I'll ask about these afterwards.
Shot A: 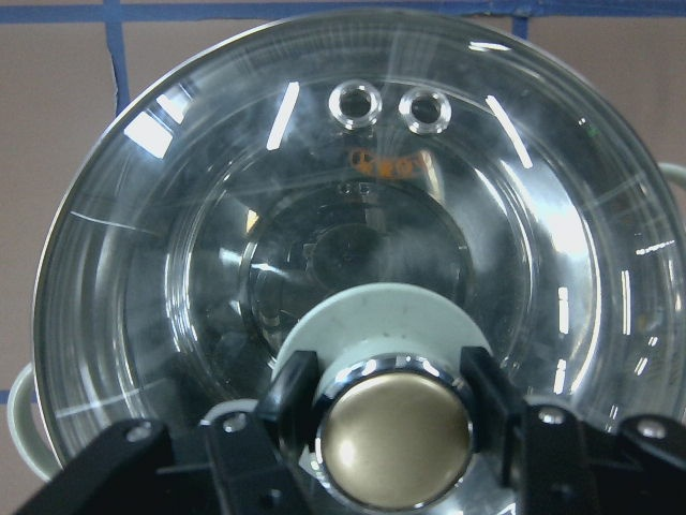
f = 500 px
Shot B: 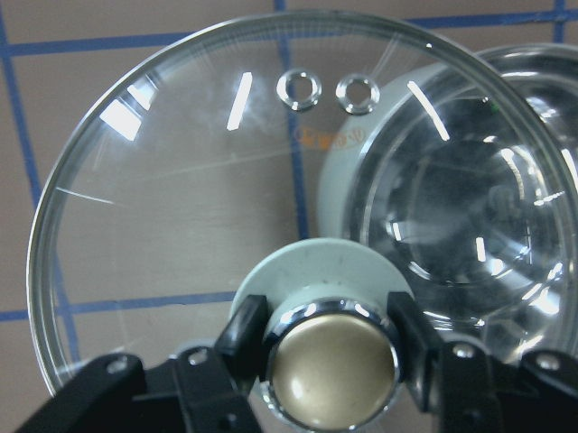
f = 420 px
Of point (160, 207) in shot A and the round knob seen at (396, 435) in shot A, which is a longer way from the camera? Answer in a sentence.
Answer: Looking at point (160, 207) in shot A and the round knob seen at (396, 435) in shot A, the one further back is point (160, 207) in shot A.
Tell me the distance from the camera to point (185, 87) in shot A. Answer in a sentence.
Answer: The camera's distance to point (185, 87) in shot A comes out to 0.167 m.
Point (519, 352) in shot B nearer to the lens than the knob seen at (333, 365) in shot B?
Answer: no
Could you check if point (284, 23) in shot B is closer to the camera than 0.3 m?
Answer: yes
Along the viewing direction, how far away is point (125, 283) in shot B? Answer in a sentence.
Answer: Looking through the camera, point (125, 283) in shot B is about 0.395 m away.
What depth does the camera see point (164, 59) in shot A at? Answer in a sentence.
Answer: The camera's distance to point (164, 59) in shot A comes out to 0.294 m.
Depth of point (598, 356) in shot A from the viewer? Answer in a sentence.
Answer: The z-distance from the camera to point (598, 356) in shot A is 0.199 m.
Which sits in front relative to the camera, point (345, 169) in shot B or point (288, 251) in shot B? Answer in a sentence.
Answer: The nearer to the camera, of point (345, 169) in shot B and point (288, 251) in shot B, is point (288, 251) in shot B.
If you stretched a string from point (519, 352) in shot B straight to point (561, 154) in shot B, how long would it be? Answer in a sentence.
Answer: The straight-line distance between point (519, 352) in shot B and point (561, 154) in shot B is 0.112 m.
